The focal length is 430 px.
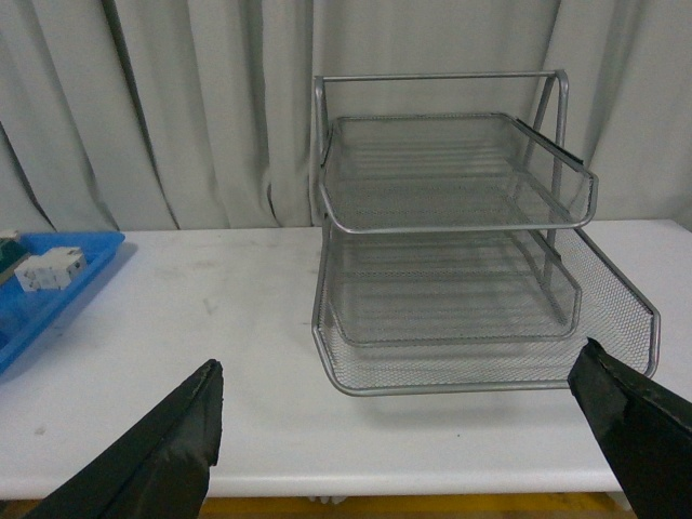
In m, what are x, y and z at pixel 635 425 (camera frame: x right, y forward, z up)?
(0.055, 0.081, -0.031)

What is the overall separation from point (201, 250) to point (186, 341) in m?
0.219

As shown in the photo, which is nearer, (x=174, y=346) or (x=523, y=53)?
(x=174, y=346)

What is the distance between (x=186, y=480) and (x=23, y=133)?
2.518 ft

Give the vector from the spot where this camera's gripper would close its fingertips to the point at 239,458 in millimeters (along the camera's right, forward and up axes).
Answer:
(-102, 277, -149)

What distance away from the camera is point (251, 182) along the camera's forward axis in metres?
0.685

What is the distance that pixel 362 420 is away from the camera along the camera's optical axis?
0.409 metres

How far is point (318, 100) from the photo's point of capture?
1.636 feet

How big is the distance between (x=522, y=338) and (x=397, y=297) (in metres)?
0.162

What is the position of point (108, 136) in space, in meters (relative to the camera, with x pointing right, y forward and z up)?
(-0.359, 0.645, 0.193)

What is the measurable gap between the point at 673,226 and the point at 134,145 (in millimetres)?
884

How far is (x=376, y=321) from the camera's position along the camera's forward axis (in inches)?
20.92

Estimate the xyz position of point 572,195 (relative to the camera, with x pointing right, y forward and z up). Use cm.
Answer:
(23.2, 44.0, 7.1)

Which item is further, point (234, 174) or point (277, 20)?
point (234, 174)

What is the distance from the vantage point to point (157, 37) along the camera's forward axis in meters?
0.570

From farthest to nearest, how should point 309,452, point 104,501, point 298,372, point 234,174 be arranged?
point 234,174, point 298,372, point 309,452, point 104,501

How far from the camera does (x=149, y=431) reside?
0.243 feet

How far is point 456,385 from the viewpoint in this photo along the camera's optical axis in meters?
0.307

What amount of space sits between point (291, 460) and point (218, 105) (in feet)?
1.578

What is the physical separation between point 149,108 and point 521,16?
534mm

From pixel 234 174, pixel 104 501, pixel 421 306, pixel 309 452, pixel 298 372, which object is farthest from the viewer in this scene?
pixel 234 174

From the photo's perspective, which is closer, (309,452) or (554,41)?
(309,452)

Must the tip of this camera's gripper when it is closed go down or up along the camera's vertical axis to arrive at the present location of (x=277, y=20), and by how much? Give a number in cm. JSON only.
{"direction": "up", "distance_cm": 33.6}

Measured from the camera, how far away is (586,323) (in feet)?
1.327

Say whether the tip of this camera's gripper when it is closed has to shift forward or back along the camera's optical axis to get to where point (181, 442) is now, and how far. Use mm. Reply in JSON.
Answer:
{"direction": "back", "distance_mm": 23}

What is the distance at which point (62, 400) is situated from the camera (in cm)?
43.9

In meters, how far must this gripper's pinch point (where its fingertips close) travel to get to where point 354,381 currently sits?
0.223
